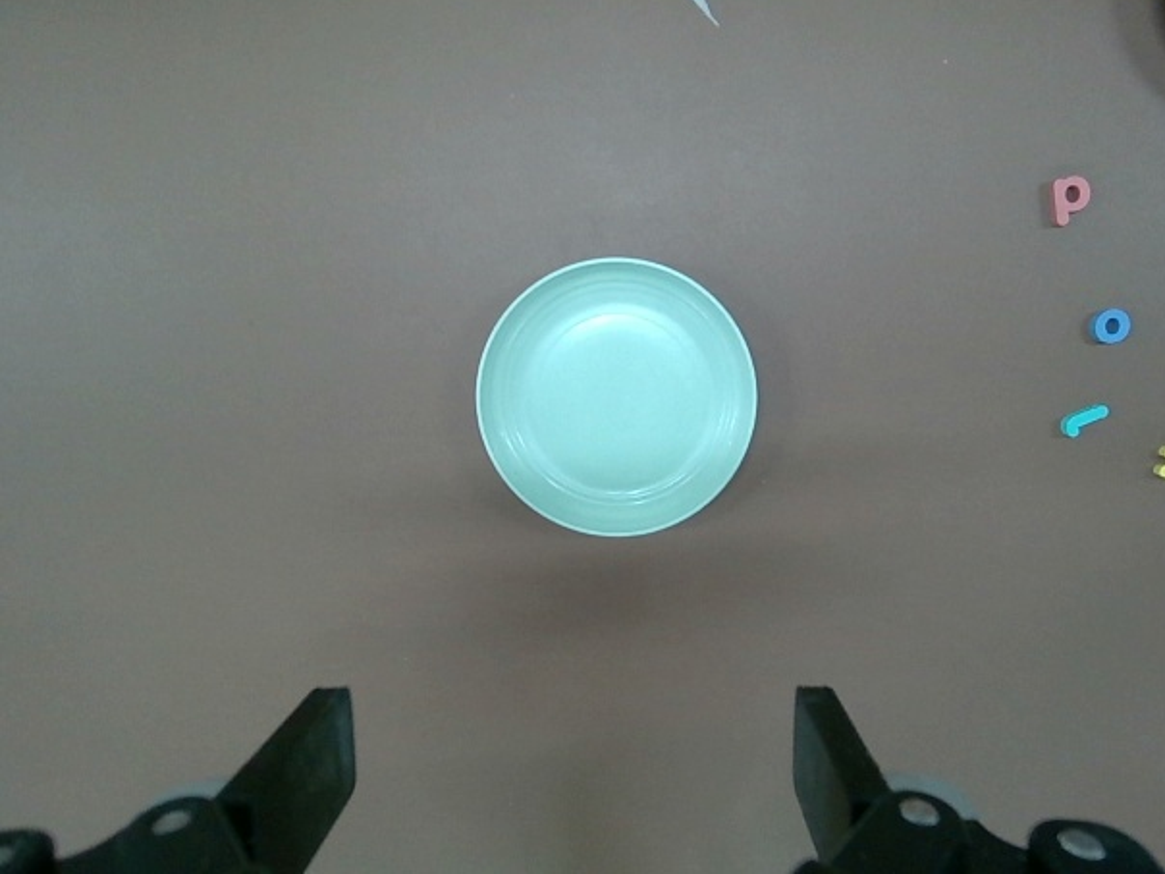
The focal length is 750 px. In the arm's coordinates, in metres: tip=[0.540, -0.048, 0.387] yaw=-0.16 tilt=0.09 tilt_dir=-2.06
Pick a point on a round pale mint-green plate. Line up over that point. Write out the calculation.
Round pale mint-green plate: pixel (614, 382)
Where the gripper would land: (625, 412)
Error right in the picture ≈ -0.007 m
Error up in the picture ≈ 0.022 m
Picture right, in the arm's axes = (cos(yaw), sin(yaw)) = (cos(-0.16), sin(-0.16)) = (0.987, -0.159)
Picture up, in the arm's axes = (-sin(yaw), cos(yaw)) = (0.159, 0.987)
Move = error right × picture right + error up × picture up = -0.007 × (0.987, -0.159) + 0.022 × (0.159, 0.987) = (-0.003, 0.023) m
Goal = tip + move = (0.540, -0.048) + (-0.003, 0.023) = (0.537, -0.025) m
Distance to move = √((-0.003)² + 0.023²) = 0.023 m
Lined up before the move (within 0.02 m)? 0.023 ≥ 0.02, so no
